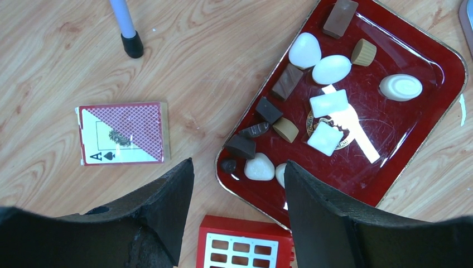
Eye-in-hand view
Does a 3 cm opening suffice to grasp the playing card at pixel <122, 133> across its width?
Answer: no
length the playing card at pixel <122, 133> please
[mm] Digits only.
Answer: 95
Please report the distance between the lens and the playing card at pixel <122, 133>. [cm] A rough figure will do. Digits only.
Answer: 25
